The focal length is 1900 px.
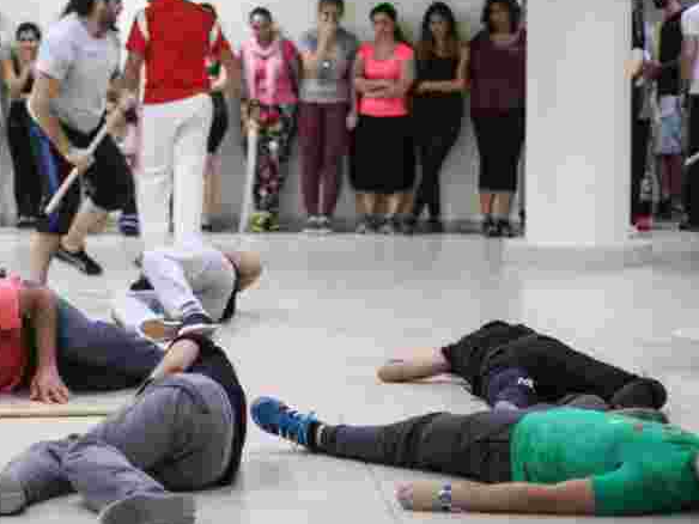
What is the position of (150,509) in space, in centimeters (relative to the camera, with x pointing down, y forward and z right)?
(64, 490, -51)

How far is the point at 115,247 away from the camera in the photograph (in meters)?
15.5

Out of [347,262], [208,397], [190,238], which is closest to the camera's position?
[208,397]

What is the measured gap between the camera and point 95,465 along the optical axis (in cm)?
513

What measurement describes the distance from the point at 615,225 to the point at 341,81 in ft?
16.0

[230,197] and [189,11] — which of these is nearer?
[189,11]

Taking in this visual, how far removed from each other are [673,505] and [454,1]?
45.6 feet

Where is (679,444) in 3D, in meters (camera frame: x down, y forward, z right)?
(0.49, 5.16, 0.89)

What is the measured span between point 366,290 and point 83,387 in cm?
436

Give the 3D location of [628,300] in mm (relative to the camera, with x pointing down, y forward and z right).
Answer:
(218, 10766, 1572)

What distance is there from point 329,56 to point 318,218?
5.01 feet

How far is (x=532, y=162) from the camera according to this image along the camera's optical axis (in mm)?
13744

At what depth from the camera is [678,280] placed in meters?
12.0

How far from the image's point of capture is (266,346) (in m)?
8.76

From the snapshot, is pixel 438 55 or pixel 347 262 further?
pixel 438 55

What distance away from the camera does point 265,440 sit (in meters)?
6.30

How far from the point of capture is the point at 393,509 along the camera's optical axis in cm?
526

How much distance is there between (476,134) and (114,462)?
12.8 meters

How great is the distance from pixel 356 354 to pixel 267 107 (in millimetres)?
9581

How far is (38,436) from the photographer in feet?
21.0

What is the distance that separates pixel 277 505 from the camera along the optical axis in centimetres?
531

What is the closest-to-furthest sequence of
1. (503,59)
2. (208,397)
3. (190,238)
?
(208,397), (190,238), (503,59)

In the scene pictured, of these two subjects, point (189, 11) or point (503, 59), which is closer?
point (189, 11)
